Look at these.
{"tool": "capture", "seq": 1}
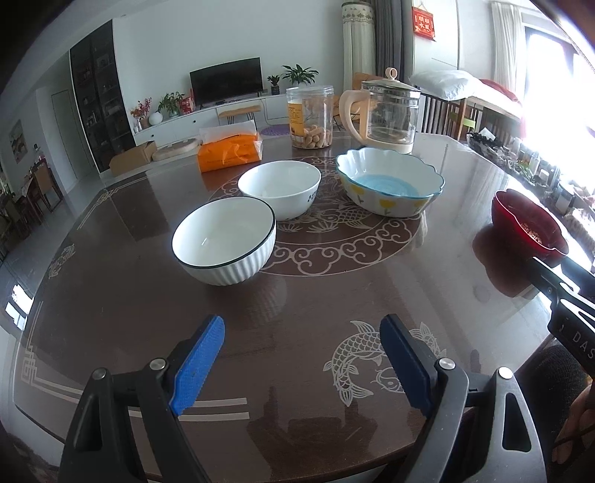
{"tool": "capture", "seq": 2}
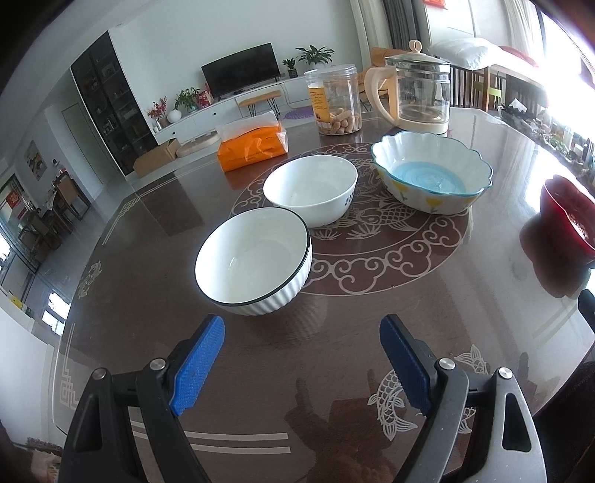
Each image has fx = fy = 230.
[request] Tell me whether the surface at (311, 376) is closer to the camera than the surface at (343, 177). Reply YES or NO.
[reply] YES
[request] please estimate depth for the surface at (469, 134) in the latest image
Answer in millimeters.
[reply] 388 millimeters
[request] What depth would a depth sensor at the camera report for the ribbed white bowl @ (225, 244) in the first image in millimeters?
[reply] 252 millimeters
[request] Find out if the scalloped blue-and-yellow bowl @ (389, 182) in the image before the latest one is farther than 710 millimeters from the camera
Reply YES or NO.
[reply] NO
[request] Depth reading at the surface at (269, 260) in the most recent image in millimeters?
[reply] 231 millimeters
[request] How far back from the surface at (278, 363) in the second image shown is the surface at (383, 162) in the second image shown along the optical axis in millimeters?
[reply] 102 millimeters
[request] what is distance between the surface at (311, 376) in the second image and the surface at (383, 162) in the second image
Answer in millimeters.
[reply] 283 millimeters
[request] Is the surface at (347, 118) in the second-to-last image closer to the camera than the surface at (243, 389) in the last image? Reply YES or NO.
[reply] NO
